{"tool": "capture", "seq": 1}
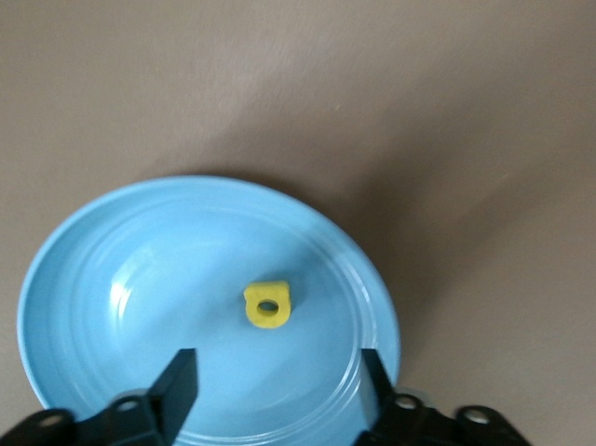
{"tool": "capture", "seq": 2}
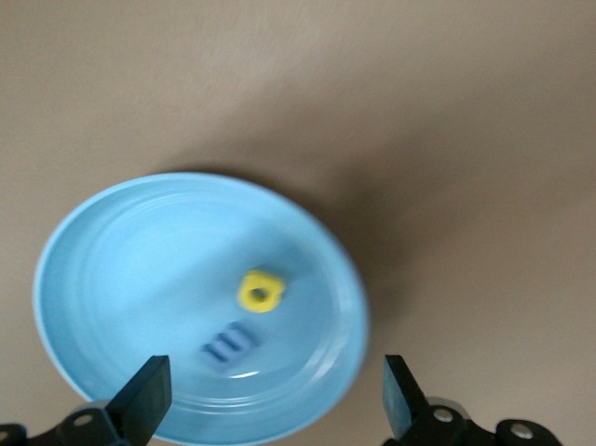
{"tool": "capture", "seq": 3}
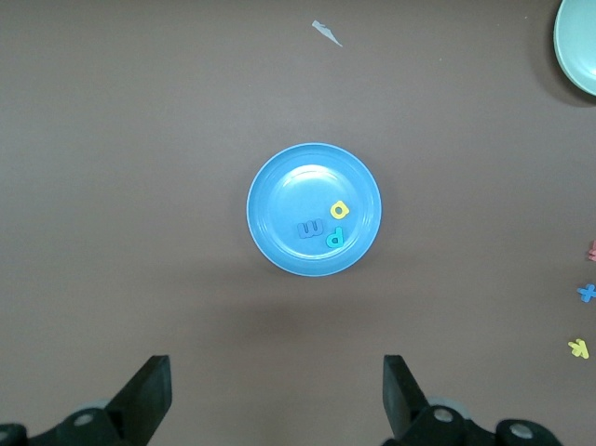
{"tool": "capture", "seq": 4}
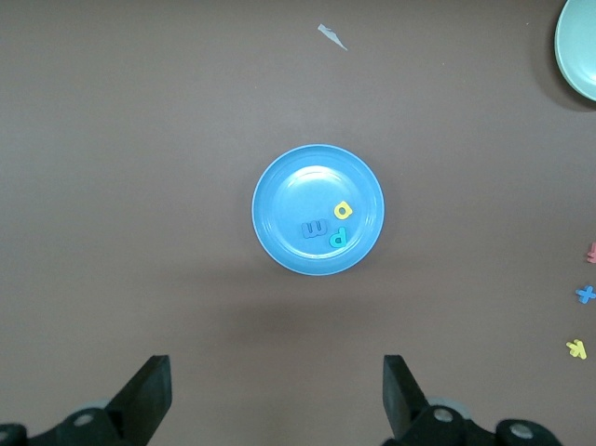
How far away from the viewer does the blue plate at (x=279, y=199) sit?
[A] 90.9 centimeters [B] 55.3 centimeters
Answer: B
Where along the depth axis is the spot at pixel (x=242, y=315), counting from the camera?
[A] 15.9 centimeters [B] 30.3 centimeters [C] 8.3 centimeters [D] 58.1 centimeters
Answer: D
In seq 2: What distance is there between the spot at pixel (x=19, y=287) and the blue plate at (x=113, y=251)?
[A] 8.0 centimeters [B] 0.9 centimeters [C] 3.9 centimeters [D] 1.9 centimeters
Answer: A
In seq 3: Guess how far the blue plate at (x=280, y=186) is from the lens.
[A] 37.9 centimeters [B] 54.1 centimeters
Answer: B
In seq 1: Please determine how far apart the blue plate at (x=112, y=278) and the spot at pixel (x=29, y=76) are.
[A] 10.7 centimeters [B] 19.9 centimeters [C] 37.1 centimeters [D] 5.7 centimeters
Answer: A
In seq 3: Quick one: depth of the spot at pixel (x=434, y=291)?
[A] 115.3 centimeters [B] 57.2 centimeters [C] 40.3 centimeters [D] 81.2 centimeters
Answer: B
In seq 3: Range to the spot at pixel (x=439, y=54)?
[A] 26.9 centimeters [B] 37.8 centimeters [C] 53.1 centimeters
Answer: C
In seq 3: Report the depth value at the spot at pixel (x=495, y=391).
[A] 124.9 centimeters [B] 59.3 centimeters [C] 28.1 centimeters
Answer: B
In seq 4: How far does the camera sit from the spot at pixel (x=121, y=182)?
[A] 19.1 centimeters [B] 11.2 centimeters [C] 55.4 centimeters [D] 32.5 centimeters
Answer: C
